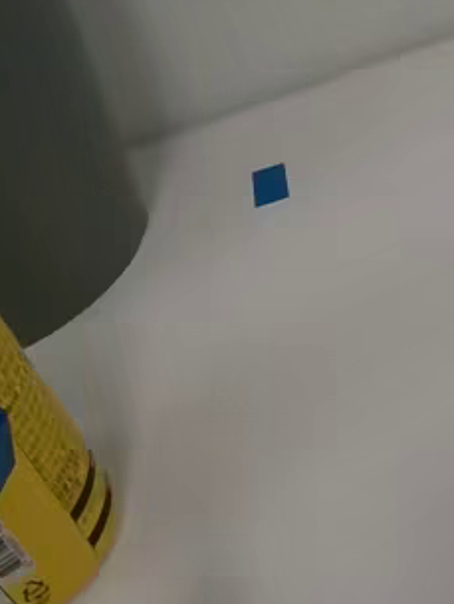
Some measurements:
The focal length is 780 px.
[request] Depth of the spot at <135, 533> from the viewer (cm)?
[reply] 28 cm, roughly.
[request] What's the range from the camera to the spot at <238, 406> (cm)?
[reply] It's roughly 31 cm from the lens.
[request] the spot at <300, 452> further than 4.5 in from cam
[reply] yep
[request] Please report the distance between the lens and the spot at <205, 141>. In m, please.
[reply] The camera is 0.49 m from the spot at <205, 141>.
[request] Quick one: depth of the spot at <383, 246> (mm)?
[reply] Close to 346 mm.
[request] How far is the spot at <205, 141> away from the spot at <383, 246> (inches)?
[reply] Roughly 7 in.
